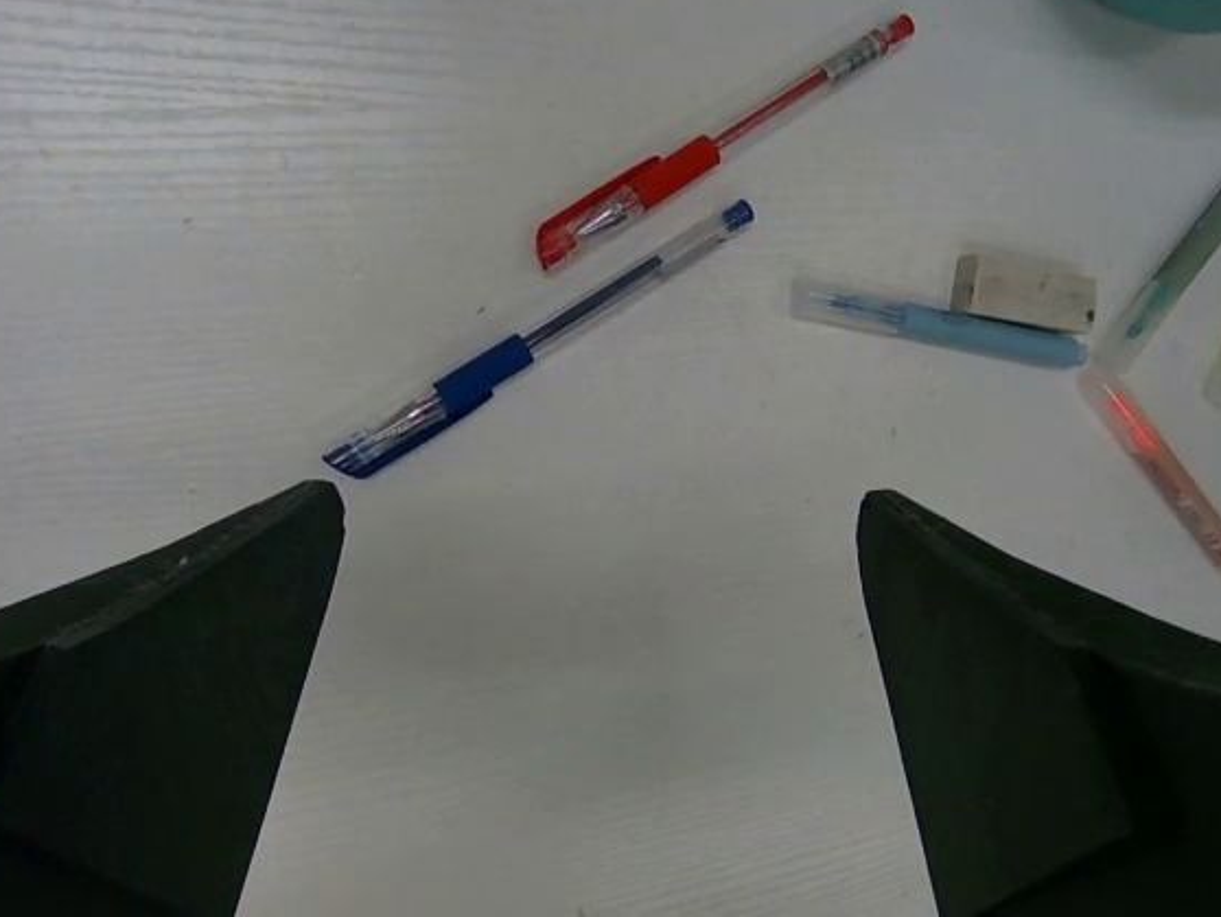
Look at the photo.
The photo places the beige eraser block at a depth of 29.7 centimetres.
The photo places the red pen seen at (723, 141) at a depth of 26.6 centimetres.
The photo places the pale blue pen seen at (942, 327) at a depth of 29.1 centimetres.
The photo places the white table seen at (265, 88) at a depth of 23.2 centimetres.
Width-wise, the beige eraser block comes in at 2.3 centimetres.
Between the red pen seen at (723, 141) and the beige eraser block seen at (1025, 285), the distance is 12.0 centimetres.
